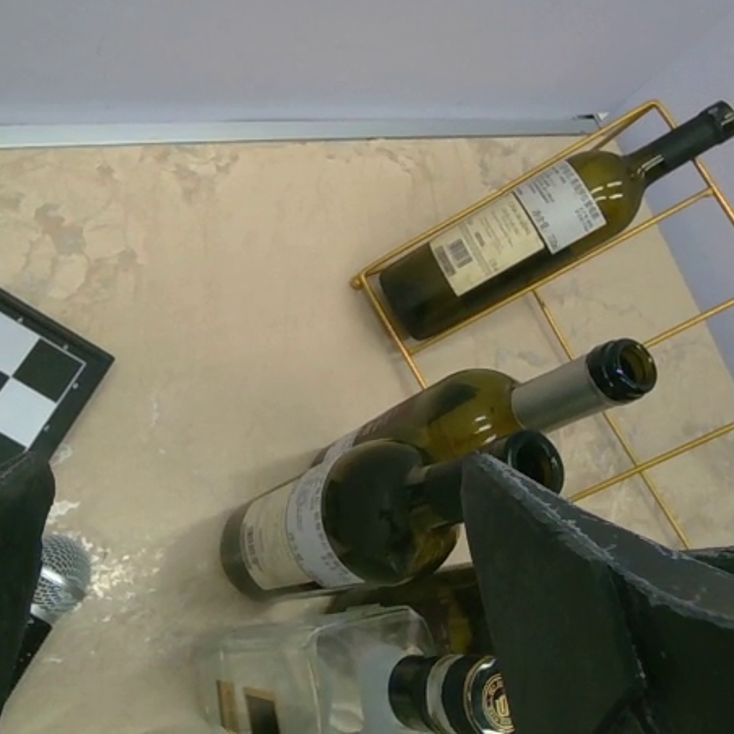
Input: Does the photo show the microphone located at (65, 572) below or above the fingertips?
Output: below
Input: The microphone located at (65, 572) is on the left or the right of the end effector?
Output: left
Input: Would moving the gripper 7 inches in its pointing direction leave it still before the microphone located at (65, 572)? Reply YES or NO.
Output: NO
